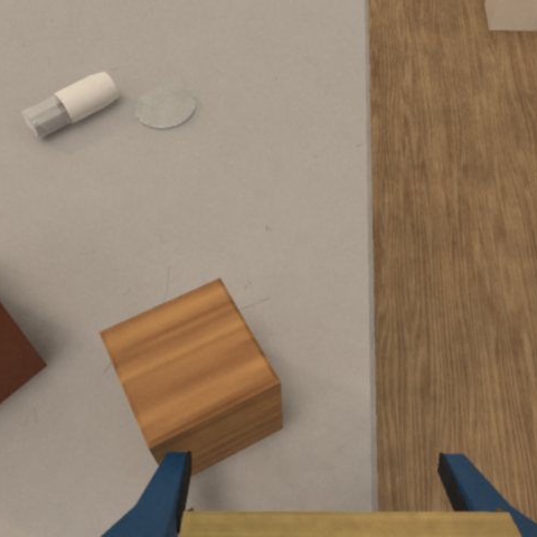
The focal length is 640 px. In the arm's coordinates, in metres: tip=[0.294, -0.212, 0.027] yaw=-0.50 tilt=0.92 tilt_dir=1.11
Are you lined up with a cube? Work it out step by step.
Cube: at (196, 377)
Going straight down, the gripper lands at: (312, 488)
Offset right in the image ≈ -0.031 m
Offset up in the image ≈ 0.019 m
Image right, in the arm's axes = (cos(yaw), sin(yaw)) = (cos(-0.50), sin(-0.50)) = (0.878, -0.479)
Image up, in the arm's axes = (-sin(yaw), cos(yaw)) = (0.479, 0.878)
Move = offset right × image right + offset up × image up = -0.031 × (0.878, -0.479) + 0.019 × (0.479, 0.878) = (-0.018, 0.032) m
New position = tip + move = (0.294, -0.212) + (-0.018, 0.032) = (0.276, -0.180) m
Length of the move = √((-0.018)² + 0.032²) = 0.037 m
Lined up (within 0.02 m)? 0.037 ≥ 0.02, so no
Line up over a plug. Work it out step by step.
Plug: at (71, 104)
Going straight down, the gripper lands at: (312, 488)
Offset right in the image ≈ -0.095 m
Offset up in the image ≈ 0.152 m
Image right, in the arm's axes = (cos(yaw), sin(yaw)) = (cos(-0.50), sin(-0.50)) = (0.878, -0.479)
Image up, in the arm's axes = (-sin(yaw), cos(yaw)) = (0.479, 0.878)
Move = offset right × image right + offset up × image up = -0.095 × (0.878, -0.479) + 0.152 × (0.479, 0.878) = (-0.011, 0.179) m
New position = tip + move = (0.294, -0.212) + (-0.011, 0.179) = (0.283, -0.033) m
Length of the move = √((-0.011)² + 0.179²) = 0.179 m
Already lined up (within 0.02 m)? 0.179 ≥ 0.02, so no
